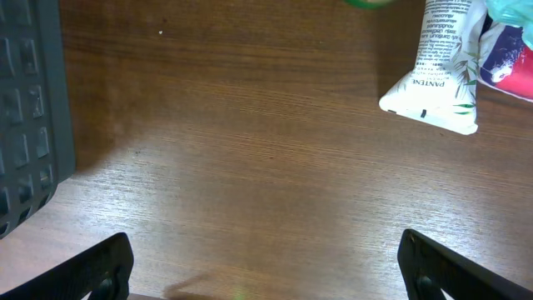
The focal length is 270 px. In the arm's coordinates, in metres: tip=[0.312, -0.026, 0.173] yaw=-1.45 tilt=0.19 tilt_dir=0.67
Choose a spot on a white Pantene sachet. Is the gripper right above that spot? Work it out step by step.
White Pantene sachet: at (431, 96)
Where the gripper would land: (284, 131)
Error right in the image ≈ 0.113 m
Error up in the image ≈ 0.042 m
Image right, in the arm's axes = (cos(yaw), sin(yaw)) = (cos(-1.45), sin(-1.45)) = (0.121, -0.993)
Image up, in the arm's axes = (-sin(yaw), cos(yaw)) = (0.993, 0.121)
Move = error right × image right + error up × image up = 0.113 × (0.121, -0.993) + 0.042 × (0.993, 0.121) = (0.055, -0.107) m
New position = tip + move = (0.312, -0.026) + (0.055, -0.107) = (0.367, -0.133) m
Length of the move = √(0.055² + (-0.107)²) = 0.120 m
Lined up (within 0.02 m)? 0.120 ≥ 0.02, so no
